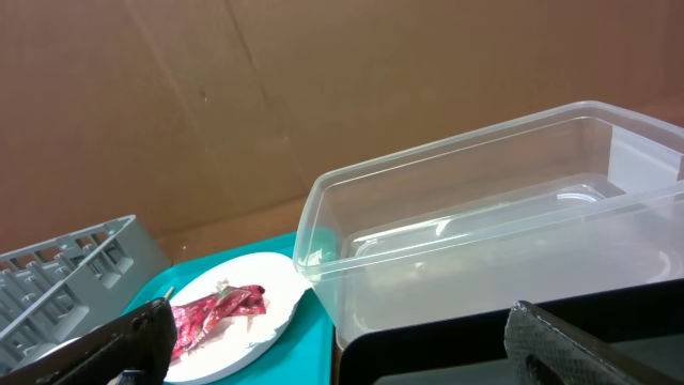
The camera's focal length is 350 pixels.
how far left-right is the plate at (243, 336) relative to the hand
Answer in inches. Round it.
Left: 4 inches.
